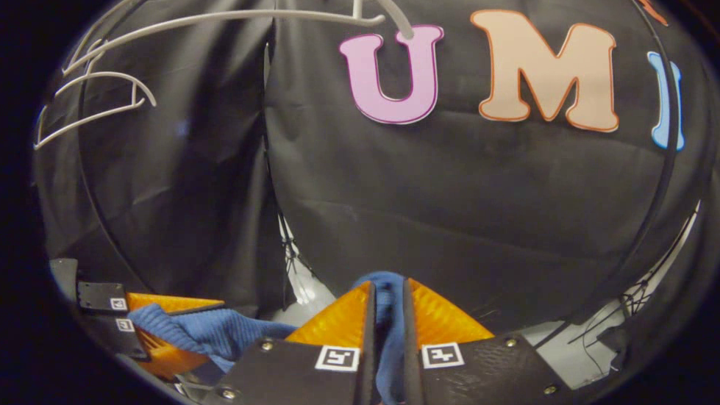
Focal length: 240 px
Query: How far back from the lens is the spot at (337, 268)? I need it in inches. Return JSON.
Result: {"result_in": 34.2}
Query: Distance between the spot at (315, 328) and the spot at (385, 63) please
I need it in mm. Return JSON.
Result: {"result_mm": 589}
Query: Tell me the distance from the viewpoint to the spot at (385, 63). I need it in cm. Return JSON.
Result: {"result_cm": 47.2}
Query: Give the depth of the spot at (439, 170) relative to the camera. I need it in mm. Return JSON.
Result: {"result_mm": 522}
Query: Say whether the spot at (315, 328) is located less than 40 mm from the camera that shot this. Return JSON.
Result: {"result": false}
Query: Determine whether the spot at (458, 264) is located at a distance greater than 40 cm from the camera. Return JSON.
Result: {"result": true}
